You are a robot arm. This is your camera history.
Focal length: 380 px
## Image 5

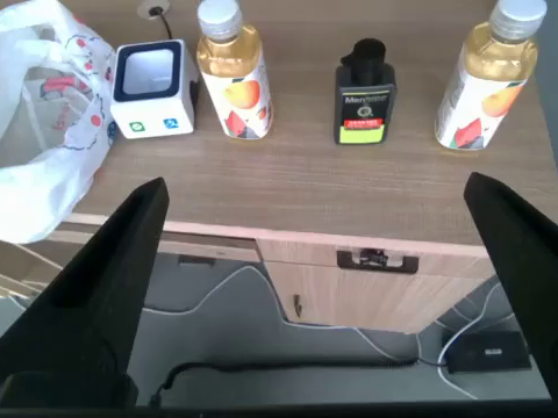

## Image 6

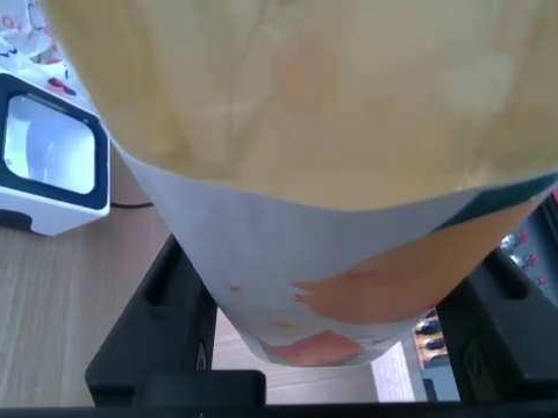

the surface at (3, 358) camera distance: 267 mm
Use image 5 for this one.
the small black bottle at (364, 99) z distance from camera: 393 mm
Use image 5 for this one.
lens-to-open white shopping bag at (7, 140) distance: 533 mm
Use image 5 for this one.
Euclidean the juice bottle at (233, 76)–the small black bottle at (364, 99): 138 mm
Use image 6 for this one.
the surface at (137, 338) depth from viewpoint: 73 mm
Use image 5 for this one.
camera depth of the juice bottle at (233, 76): 383 mm
